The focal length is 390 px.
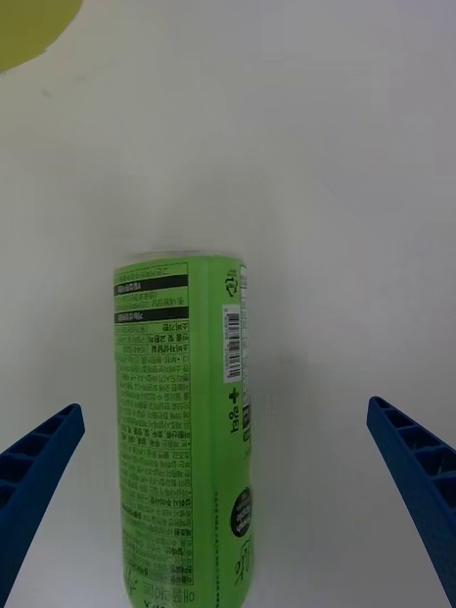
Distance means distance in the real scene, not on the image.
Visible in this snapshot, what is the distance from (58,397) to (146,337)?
10.0cm

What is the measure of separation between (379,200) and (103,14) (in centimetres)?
19.4

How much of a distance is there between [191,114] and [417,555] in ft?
0.865

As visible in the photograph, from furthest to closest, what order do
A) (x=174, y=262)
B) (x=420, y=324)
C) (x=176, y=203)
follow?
1. (x=176, y=203)
2. (x=420, y=324)
3. (x=174, y=262)

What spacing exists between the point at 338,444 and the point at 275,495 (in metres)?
0.045

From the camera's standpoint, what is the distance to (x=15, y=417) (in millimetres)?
226

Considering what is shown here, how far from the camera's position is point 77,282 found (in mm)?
223

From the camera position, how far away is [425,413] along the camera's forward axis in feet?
0.635

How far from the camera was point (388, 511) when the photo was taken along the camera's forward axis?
0.198 meters

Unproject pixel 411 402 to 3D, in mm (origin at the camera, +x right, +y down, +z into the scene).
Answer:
(94, 51, 196)

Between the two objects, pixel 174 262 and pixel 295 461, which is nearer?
pixel 174 262

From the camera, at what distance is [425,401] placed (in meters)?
0.194

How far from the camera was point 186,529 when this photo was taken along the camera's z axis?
6.16 inches

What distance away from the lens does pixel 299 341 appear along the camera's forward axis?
0.680 feet

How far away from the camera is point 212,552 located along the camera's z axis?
15.9 centimetres

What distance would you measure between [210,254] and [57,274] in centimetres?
9.3

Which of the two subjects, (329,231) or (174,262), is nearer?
(174,262)

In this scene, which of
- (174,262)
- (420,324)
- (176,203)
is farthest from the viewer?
(176,203)

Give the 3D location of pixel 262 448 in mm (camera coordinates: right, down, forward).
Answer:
(19, 79, 210)

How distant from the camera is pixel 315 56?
0.211 metres

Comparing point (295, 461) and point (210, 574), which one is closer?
point (210, 574)

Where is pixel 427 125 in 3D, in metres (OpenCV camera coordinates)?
(0.105, -0.094, 0.200)

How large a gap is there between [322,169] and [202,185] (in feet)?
0.218
